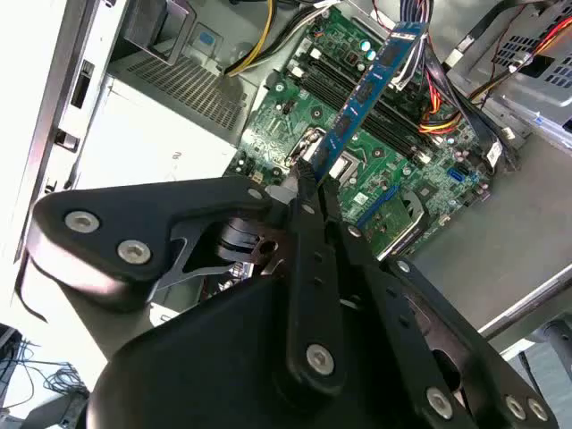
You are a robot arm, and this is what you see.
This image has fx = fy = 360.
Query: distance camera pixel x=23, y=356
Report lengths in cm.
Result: roughly 179.3 centimeters
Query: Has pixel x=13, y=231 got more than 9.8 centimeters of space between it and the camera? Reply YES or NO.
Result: YES
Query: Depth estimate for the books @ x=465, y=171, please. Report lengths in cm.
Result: not visible
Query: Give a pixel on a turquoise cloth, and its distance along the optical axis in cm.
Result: no turquoise cloth in this image
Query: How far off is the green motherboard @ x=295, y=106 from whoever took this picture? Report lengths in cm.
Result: roughly 33.7 centimeters
